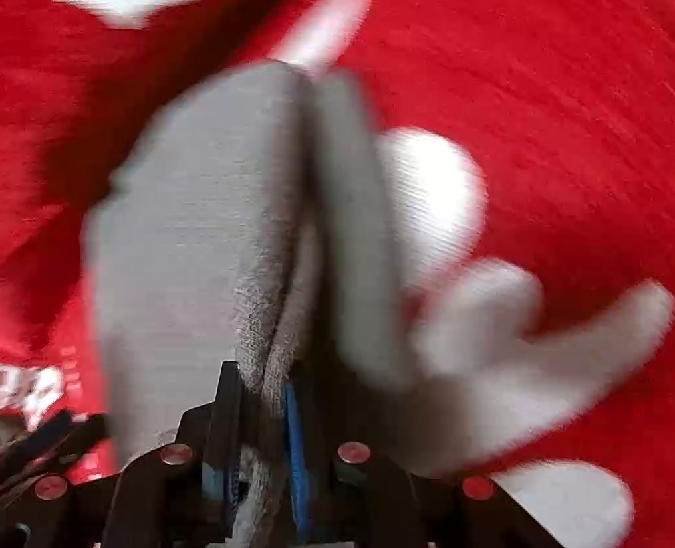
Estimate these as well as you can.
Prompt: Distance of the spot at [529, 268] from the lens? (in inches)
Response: The spot at [529, 268] sits about 5.3 in away.

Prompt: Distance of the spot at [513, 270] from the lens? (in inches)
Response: The spot at [513, 270] sits about 5.4 in away.

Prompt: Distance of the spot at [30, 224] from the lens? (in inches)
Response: The spot at [30, 224] sits about 10.6 in away.

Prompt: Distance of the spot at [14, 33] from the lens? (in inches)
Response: The spot at [14, 33] sits about 5.6 in away.

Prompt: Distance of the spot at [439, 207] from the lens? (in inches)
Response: The spot at [439, 207] sits about 6.1 in away.

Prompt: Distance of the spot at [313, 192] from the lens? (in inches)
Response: The spot at [313, 192] sits about 6.8 in away.

